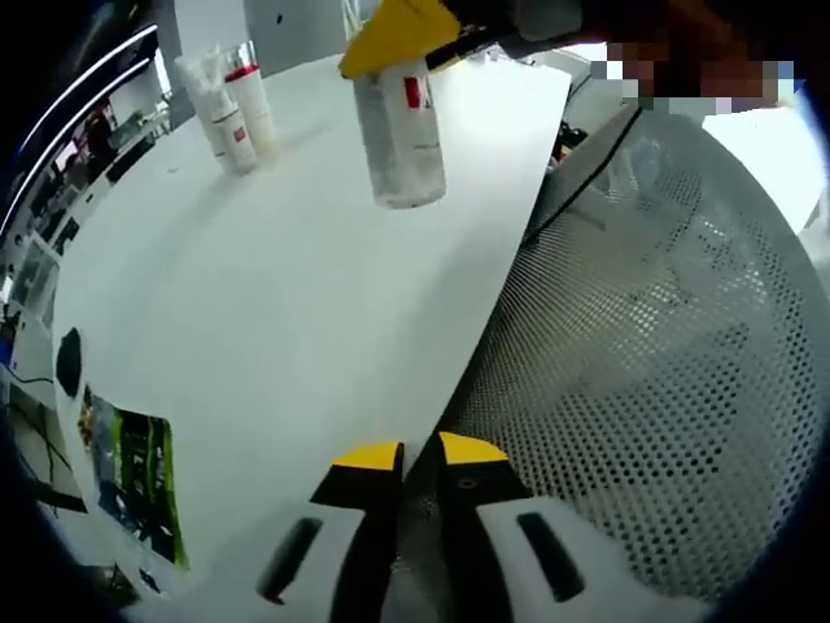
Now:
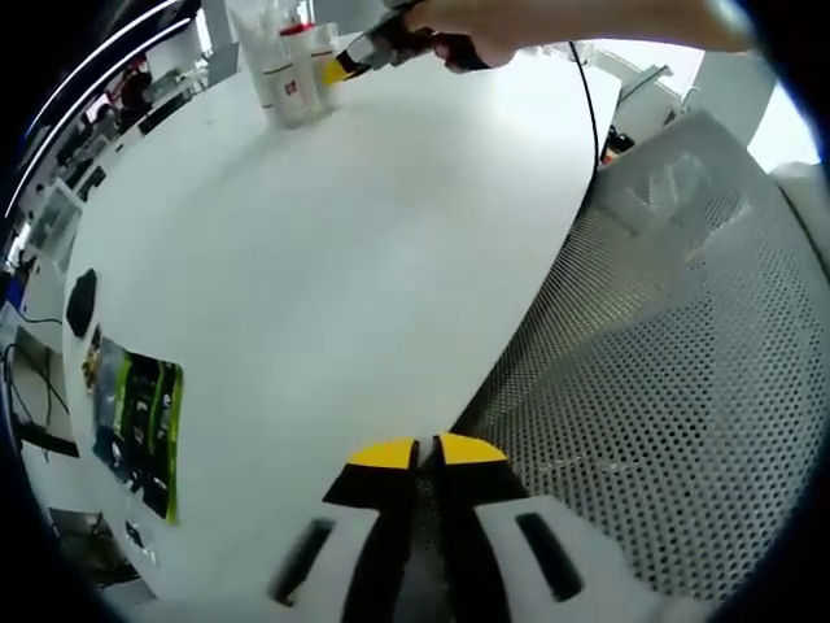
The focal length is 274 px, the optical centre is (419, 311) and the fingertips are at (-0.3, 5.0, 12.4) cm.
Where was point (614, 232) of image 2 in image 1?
[579, 228]
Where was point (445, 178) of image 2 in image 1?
[396, 199]
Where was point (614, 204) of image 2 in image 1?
[574, 200]
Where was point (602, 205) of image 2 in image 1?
[561, 203]
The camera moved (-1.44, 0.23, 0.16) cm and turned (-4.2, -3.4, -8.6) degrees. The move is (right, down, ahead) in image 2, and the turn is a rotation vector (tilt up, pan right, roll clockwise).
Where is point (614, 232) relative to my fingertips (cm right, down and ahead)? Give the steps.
Match in image 1: (579, 228)
Lens distortion: too large to triangulate
Depth ~ 17.9 cm
Right of the camera ~ 16.2 cm
Down from the camera ~ -6.5 cm
Offset = (right, down, depth) - fingertips = (16.2, -6.5, 17.9) - (-0.3, 5.0, 12.4) = (16.5, -11.5, 5.5) cm
Would closing now pinch that exact spot? no
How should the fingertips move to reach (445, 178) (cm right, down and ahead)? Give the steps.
Match in image 1: (396, 199)
Lens distortion: too large to triangulate
Depth ~ 20.2 cm
Right of the camera ~ 2.1 cm
Down from the camera ~ -10.7 cm
Offset = (right, down, depth) - fingertips = (2.1, -10.7, 20.2) - (-0.3, 5.0, 12.4) = (2.4, -15.7, 7.8) cm
Would closing now pinch that exact spot? no
